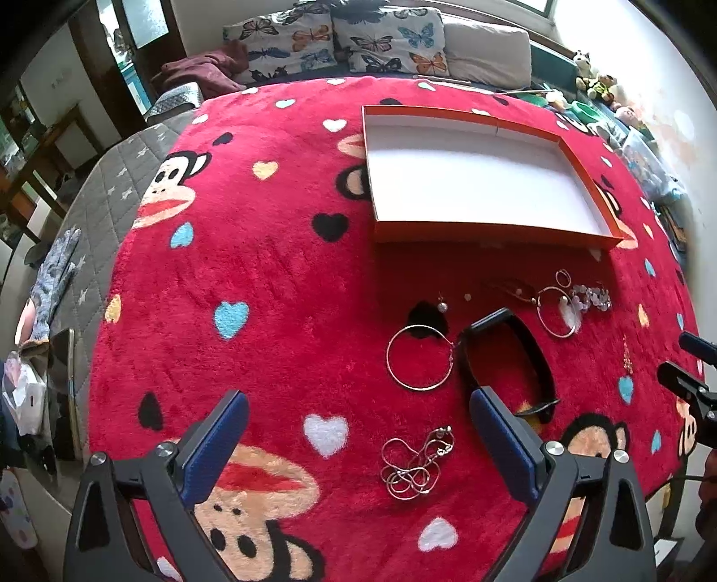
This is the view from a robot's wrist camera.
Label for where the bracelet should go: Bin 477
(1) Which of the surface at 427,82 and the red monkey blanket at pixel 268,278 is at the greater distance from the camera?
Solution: The surface at 427,82
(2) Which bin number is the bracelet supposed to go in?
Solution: The bracelet should go in bin 477.
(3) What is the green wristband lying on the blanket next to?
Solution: The wristband is black, beside a silver hoop
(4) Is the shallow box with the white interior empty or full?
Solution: The box is empty.
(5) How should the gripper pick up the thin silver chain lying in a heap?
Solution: Gently, without tugging or tangling it
